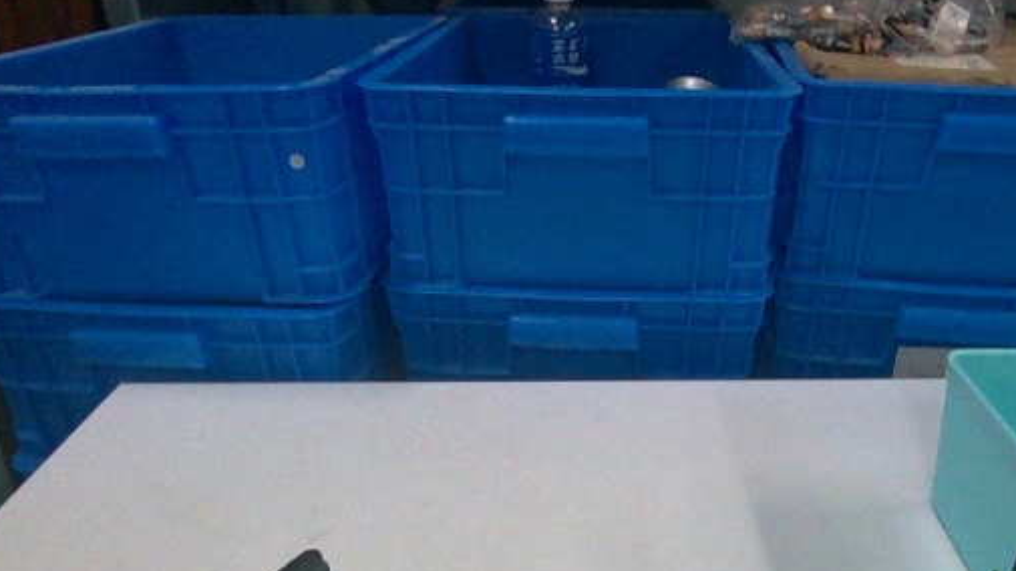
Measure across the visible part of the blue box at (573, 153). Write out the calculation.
Physical size ≈ 28.7 cm
Edges: (383, 153), (779, 153)
Size in pixels = 779 - 383 = 396 px
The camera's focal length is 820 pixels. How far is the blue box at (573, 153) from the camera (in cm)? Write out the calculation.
Distance = focal length * physical size / size in pixels = 820 * 28.7 / 396 = 59.4 cm
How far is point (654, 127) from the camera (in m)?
0.570
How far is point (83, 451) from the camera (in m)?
0.540
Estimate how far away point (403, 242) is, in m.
0.625
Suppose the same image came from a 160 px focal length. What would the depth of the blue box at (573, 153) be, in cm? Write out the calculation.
Distance = focal length * physical size / size in pixels = 160 * 28.7 / 396 = 11.6 cm
